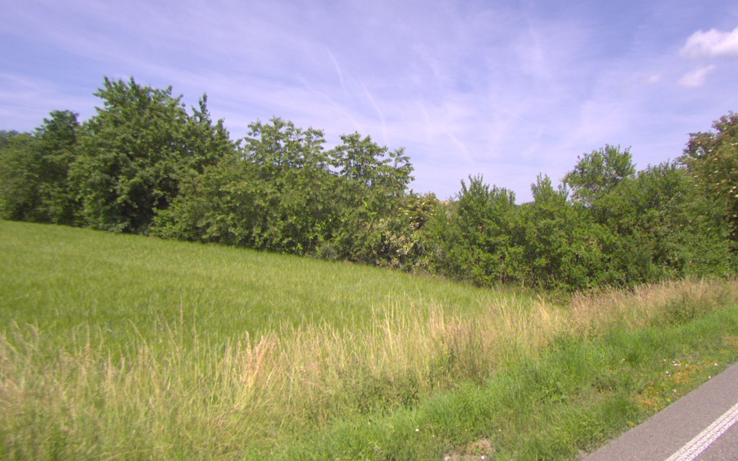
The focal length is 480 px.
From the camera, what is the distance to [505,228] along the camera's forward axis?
1985cm

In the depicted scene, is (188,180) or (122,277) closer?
(122,277)

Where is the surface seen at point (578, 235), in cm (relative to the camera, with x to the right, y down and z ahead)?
(793, 17, 1805)

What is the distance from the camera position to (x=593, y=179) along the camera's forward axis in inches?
780

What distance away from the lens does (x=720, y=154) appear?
69.5 feet

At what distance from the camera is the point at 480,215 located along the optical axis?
66.3 feet

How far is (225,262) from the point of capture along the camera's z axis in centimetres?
1910

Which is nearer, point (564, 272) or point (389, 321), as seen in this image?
point (389, 321)

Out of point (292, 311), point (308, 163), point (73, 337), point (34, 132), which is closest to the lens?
point (73, 337)

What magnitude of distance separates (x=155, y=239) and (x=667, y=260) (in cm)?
2352

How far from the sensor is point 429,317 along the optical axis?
11662mm

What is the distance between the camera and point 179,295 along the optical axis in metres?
11.6

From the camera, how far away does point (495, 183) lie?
21.2m

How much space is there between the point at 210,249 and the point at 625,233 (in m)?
17.9

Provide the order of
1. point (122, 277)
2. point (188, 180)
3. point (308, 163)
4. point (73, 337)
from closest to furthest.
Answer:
point (73, 337) < point (122, 277) < point (308, 163) < point (188, 180)

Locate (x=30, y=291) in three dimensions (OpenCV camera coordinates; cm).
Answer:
(-760, 133, 1087)

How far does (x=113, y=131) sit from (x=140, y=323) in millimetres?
22433

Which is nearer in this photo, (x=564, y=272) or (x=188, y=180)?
(x=564, y=272)

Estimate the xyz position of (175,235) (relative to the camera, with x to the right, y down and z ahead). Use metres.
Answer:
(-10.65, 0.25, 26.69)

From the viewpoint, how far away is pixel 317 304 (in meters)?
11.9

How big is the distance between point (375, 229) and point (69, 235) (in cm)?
1612

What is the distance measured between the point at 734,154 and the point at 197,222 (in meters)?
24.5

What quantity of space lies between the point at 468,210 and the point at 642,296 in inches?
364
